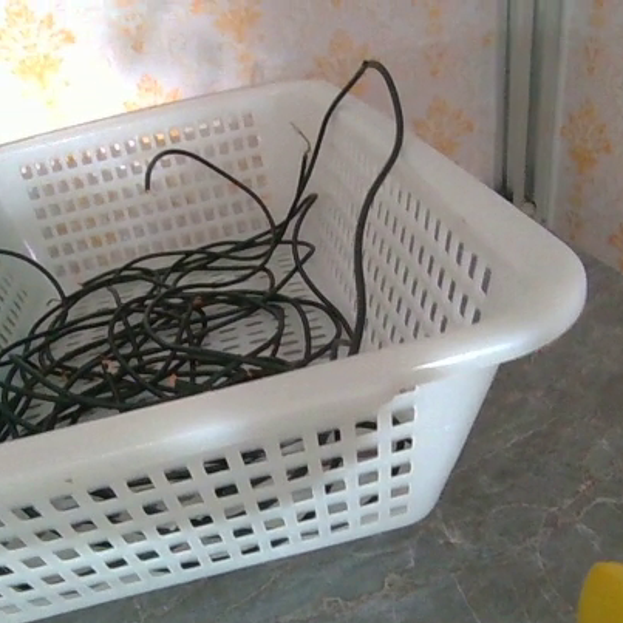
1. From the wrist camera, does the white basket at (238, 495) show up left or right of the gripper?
For the white basket at (238, 495), it's left.
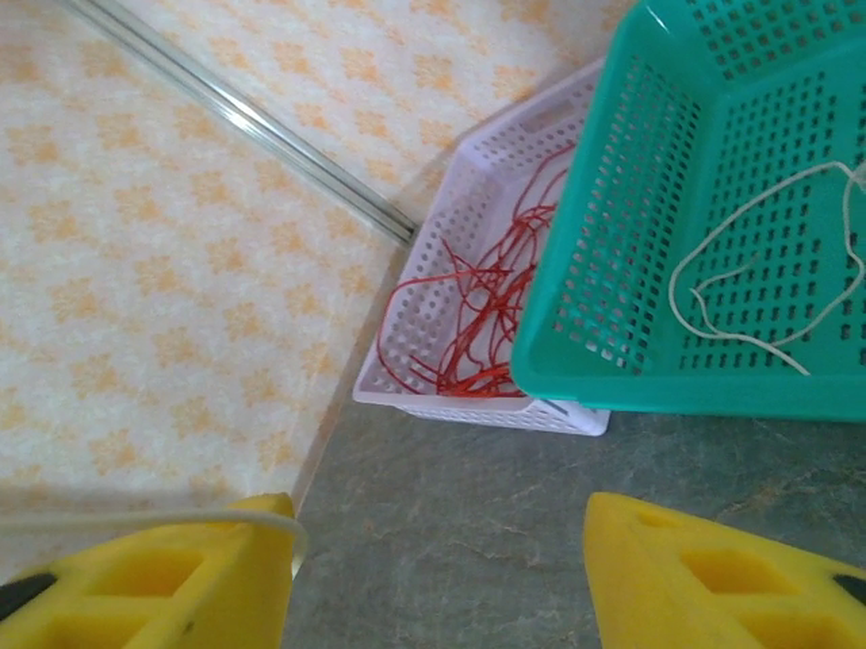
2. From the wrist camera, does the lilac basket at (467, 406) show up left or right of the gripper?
For the lilac basket at (467, 406), it's right.
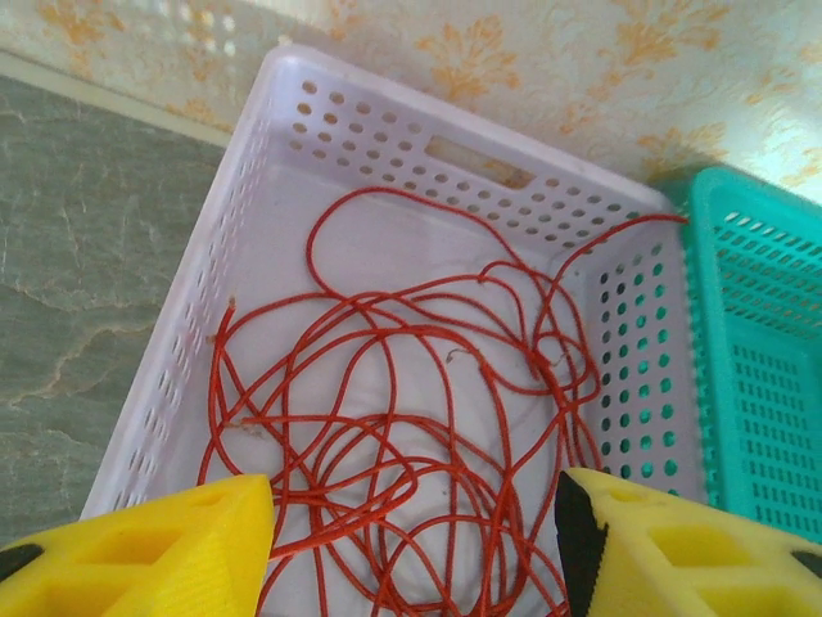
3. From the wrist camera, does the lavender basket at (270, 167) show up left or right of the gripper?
For the lavender basket at (270, 167), it's left.
